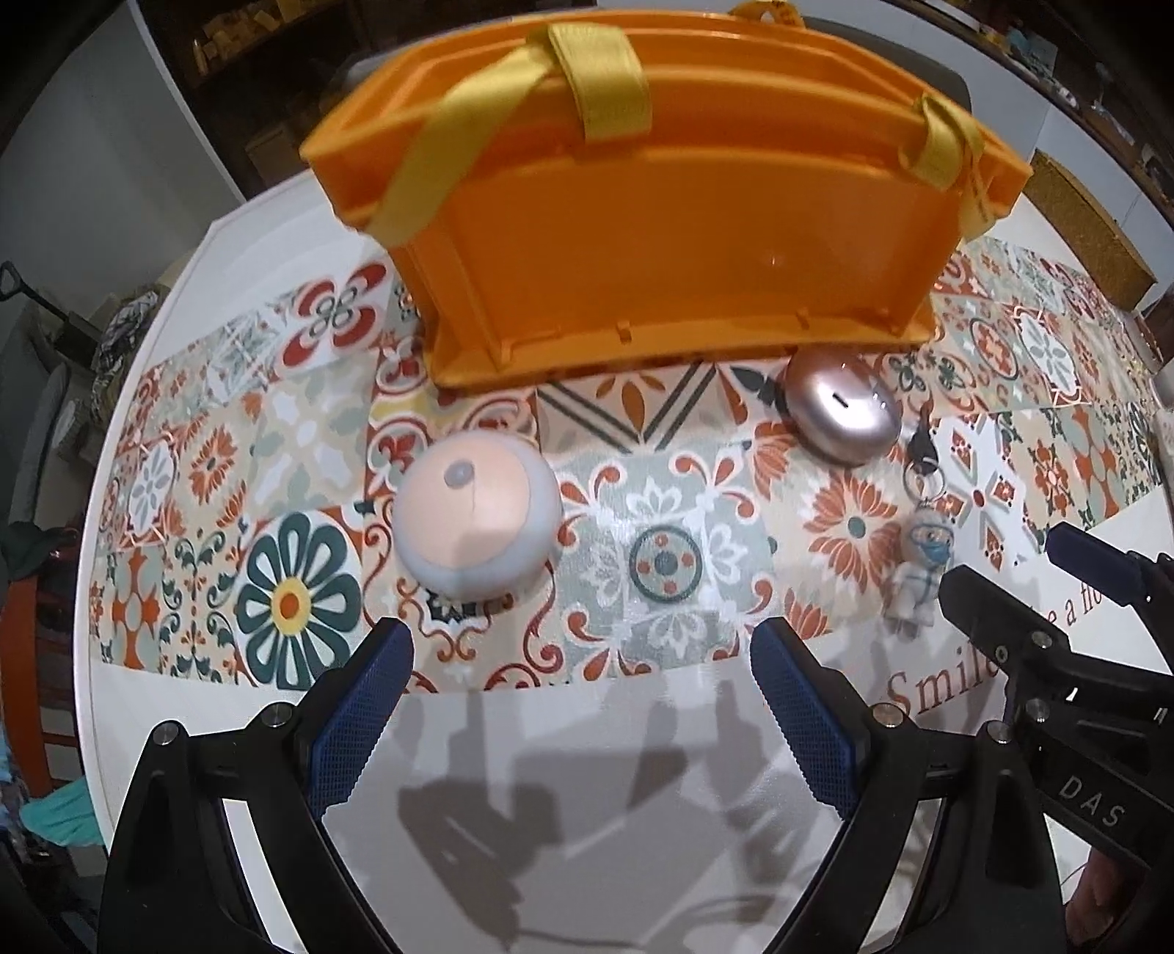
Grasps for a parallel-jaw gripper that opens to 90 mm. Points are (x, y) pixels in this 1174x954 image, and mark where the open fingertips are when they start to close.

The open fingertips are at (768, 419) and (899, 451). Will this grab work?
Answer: Yes

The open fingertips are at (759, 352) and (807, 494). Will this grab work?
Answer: No

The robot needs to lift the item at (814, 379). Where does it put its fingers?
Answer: [[766, 362], [903, 461]]

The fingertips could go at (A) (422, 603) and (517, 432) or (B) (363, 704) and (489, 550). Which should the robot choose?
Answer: A

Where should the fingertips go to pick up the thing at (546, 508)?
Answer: [[409, 596], [555, 448]]

